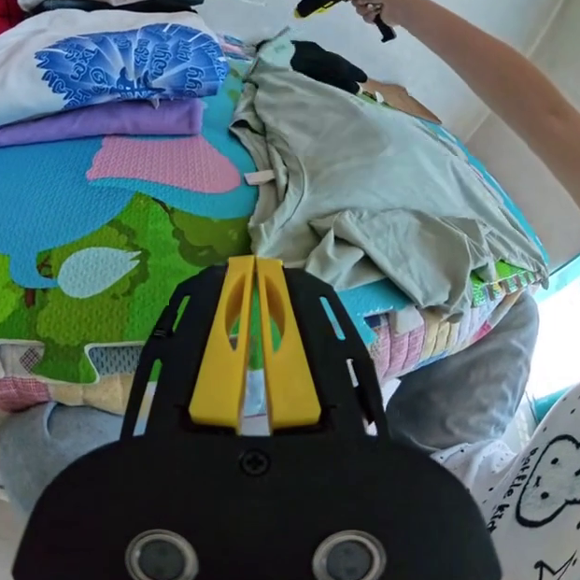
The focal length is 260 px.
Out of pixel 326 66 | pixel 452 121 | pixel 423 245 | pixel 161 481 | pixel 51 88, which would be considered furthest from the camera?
pixel 452 121

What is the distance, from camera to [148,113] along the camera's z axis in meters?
0.27

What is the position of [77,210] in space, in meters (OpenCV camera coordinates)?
(-0.224, -0.078, 0.211)

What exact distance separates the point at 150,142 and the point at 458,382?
0.76 metres

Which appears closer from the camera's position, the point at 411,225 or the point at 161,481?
the point at 161,481

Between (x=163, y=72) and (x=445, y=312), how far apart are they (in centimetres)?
47.8

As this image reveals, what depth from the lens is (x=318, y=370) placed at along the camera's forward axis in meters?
0.08

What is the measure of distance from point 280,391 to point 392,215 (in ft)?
1.13

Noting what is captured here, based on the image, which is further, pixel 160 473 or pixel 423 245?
pixel 423 245

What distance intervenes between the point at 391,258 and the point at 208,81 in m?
0.32

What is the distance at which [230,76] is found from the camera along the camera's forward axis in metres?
0.50

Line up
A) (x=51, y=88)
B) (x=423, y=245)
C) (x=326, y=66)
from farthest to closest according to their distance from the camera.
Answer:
1. (x=326, y=66)
2. (x=423, y=245)
3. (x=51, y=88)

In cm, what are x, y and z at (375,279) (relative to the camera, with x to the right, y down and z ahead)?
(10.4, -1.1, 31.3)

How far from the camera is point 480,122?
154.2 centimetres

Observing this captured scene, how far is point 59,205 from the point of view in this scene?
0.668 feet

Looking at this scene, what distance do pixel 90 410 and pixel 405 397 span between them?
0.65 meters

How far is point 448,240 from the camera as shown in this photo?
35.6 centimetres

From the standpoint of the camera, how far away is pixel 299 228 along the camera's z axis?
0.31 metres

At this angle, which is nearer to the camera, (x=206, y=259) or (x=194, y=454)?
(x=194, y=454)

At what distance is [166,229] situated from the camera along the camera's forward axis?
0.25m

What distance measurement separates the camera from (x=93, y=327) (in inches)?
7.15

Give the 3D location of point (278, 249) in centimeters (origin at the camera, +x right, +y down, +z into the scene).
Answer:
(-1.2, -4.4, 29.1)

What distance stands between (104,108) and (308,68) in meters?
0.66
